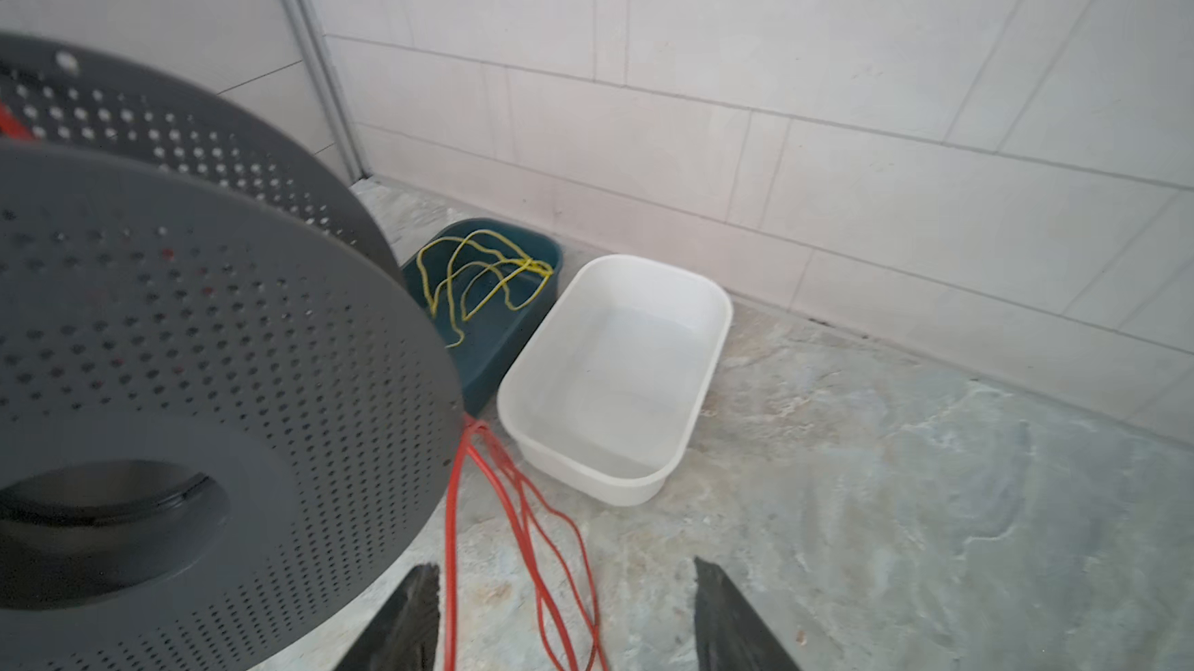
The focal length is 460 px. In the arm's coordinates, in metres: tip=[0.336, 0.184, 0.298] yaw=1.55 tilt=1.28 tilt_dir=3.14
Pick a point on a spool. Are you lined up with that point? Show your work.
Spool: pixel (145, 327)
Where the gripper would land if lowered vertically: below the picture
Gap right in the picture ≈ -0.084 m
Gap up in the picture ≈ 0.038 m
Picture right, in the arm's axes = (cos(yaw), sin(yaw)) = (cos(1.55), sin(1.55)) = (0.021, 1.000)
Picture up, in the arm's axes = (-sin(yaw), cos(yaw)) = (-1.000, 0.021)
Move = gap right × picture right + gap up × picture up = -0.084 × (0.021, 1.000) + 0.038 × (-1.000, 0.021) = (-0.040, -0.083) m
Target = tip + move = (0.336, 0.184) + (-0.040, -0.083) = (0.296, 0.101) m
Length of the move = √((-0.040)² + (-0.083)²) = 0.092 m
Lined up (within 0.02 m)? 0.092 ≥ 0.02, so no
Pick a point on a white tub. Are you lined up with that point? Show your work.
White tub: pixel (705, 377)
Where the gripper would land if lowered vertically: below the picture
Gap right in the picture ≈ 0.114 m
Gap up in the picture ≈ 0.225 m
Picture right, in the arm's axes = (cos(yaw), sin(yaw)) = (cos(1.55), sin(1.55)) = (0.021, 1.000)
Picture up, in the arm's axes = (-sin(yaw), cos(yaw)) = (-1.000, 0.021)
Move = gap right × picture right + gap up × picture up = 0.114 × (0.021, 1.000) + 0.225 × (-1.000, 0.021) = (-0.223, 0.119) m
Target = tip + move = (0.336, 0.184) + (-0.223, 0.119) = (0.113, 0.303) m
Length of the move = √((-0.223)² + 0.119²) = 0.253 m
Lined up (within 0.02 m)? 0.253 ≥ 0.02, so no
